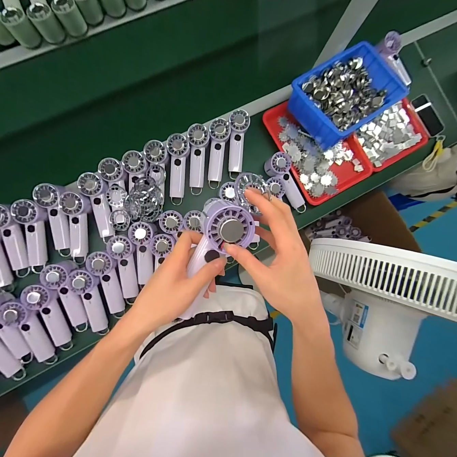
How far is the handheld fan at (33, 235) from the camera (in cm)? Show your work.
Edge pixels: (19, 199), (43, 267)
Actual size: about 19.4 cm
Apparent size = sqrt((43 - 19)^2 + (267 - 199)^2) = 72 px
Focal length: about 210 px
Distance = focal length * actual size / apparent size = 210 * 19.4 / 72 = 56.6 cm
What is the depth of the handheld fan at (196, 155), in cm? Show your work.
Edge pixels: (198, 123), (198, 195)
Actual size: about 21.4 cm
Apparent size = 195 - 123 = 72 px
Distance = focal length * actual size / apparent size = 210 * 21.4 / 72 = 62.4 cm
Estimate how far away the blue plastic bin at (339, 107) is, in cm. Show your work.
Edge pixels: (299, 123), (387, 63)
Actual size: about 31.5 cm
Apparent size = sqrt((387 - 299)^2 + (123 - 63)^2) = 107 px
Distance = focal length * actual size / apparent size = 210 * 31.5 / 107 = 61.8 cm
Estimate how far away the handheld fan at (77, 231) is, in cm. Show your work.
Edge pixels: (68, 190), (84, 261)
Actual size: about 20.0 cm
Apparent size = sqrt((84 - 68)^2 + (261 - 190)^2) = 73 px
Distance = focal length * actual size / apparent size = 210 * 20.0 / 73 = 57.5 cm
